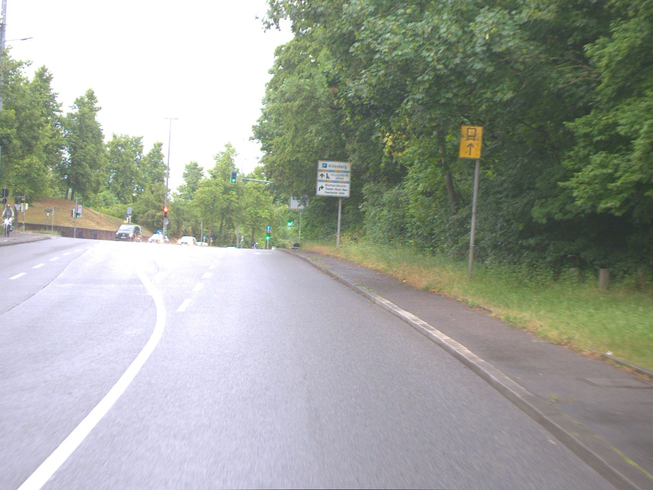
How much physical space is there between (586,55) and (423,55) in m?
3.34

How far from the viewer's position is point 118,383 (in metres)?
12.6

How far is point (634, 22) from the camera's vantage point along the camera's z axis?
26.4m

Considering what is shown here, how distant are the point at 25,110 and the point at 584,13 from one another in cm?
5810

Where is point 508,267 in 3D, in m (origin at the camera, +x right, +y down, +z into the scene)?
(3.68, 0.46, 28.29)

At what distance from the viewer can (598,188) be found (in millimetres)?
23451

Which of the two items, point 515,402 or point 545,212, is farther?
point 545,212

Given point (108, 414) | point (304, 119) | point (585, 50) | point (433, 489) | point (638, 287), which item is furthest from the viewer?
point (304, 119)

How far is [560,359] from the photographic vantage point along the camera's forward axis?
47.4 ft

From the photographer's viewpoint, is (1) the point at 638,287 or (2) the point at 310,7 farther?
(2) the point at 310,7

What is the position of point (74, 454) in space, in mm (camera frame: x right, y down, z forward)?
(-1593, 1313, 8829)

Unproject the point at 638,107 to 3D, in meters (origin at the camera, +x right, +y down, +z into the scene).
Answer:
(4.98, -2.18, 22.29)

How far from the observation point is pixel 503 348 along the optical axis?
1531 centimetres

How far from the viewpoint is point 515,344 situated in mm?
15991

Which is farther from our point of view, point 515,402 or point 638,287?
point 638,287

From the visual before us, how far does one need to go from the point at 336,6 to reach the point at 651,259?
814 centimetres

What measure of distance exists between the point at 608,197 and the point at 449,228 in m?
16.3

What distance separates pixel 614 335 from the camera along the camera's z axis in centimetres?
1561

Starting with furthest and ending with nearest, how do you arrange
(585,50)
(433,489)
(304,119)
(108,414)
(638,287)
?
(304,119)
(585,50)
(638,287)
(108,414)
(433,489)

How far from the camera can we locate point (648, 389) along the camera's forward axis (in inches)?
472

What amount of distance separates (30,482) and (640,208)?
22.0 m

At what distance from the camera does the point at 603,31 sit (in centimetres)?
2586

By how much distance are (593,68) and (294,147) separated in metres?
38.1
